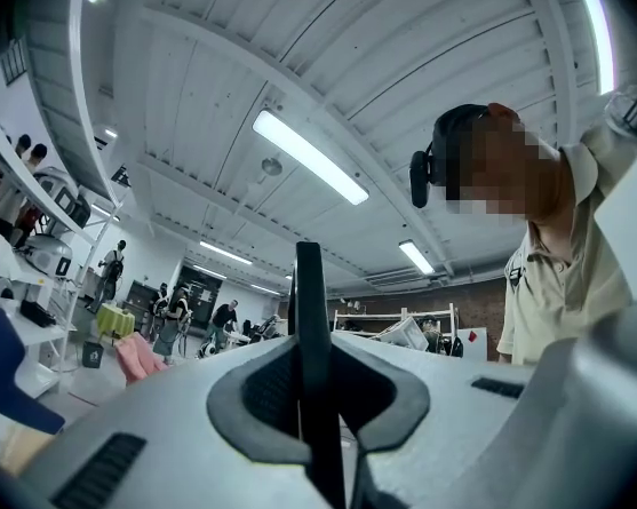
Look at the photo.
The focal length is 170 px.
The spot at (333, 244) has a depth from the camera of 2776 millimeters.
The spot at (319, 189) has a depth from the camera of 1818 millimeters.
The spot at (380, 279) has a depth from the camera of 3398 millimeters.
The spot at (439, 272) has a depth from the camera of 2843 millimeters.
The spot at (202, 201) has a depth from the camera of 2150 millimeters.
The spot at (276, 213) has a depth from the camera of 2274 millimeters.
